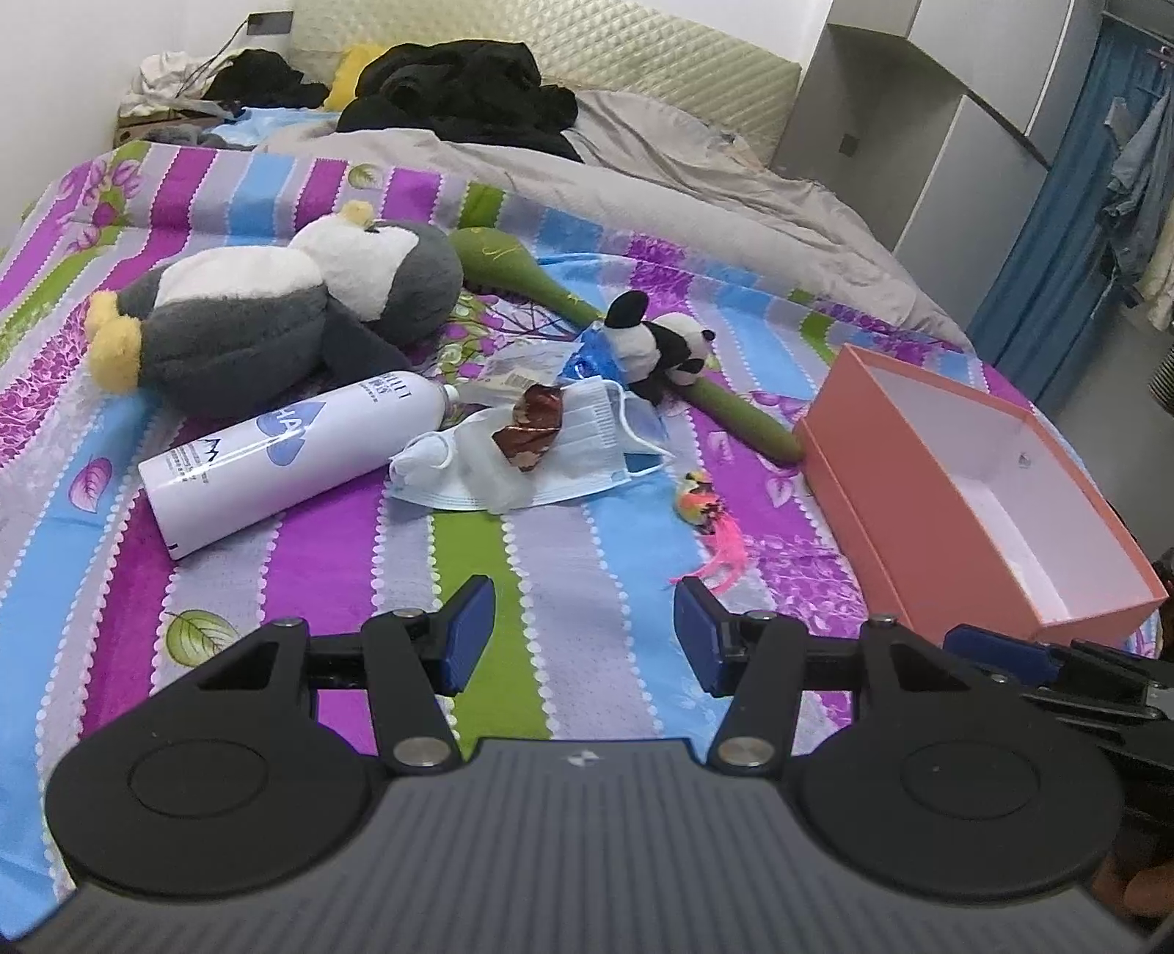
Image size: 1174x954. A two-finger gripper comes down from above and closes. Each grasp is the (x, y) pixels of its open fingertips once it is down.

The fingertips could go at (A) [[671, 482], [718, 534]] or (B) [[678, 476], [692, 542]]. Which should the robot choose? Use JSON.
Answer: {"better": "A", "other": "slips"}

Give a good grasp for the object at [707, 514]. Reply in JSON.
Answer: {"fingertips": [[676, 470], [721, 543]]}

